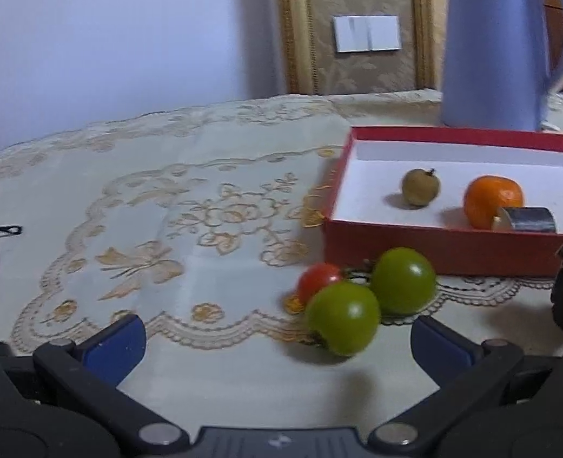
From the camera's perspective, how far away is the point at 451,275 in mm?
228

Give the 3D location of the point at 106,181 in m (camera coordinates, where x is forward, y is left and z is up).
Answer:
(0.421, 0.197, 0.052)

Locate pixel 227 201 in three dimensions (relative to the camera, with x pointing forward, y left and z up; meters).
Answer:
(0.344, 0.046, 0.023)

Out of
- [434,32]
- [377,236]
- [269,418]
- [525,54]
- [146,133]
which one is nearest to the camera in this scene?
[269,418]

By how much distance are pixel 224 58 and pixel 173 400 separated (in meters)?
0.924

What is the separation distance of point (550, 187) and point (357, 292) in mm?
256

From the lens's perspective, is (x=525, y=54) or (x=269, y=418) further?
(x=525, y=54)

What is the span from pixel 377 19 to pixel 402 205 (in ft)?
2.544

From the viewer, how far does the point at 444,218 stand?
28.3cm

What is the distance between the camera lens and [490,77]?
414 millimetres

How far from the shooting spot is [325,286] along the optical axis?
0.201m

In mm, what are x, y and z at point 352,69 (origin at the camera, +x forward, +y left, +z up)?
(933, -176, 393)

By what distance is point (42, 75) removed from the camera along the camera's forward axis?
0.828 metres

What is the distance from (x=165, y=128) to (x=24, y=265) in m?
0.358

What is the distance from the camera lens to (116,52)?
86.0 cm

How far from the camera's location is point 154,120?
0.649m

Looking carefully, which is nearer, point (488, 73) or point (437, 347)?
point (437, 347)

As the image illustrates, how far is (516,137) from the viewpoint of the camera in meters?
0.344

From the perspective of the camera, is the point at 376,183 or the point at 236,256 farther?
the point at 376,183

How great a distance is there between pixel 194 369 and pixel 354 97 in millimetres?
590

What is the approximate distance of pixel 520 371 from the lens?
0.078 m

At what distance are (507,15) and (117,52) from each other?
0.847 meters

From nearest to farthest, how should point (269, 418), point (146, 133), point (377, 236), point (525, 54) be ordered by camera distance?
1. point (269, 418)
2. point (377, 236)
3. point (525, 54)
4. point (146, 133)
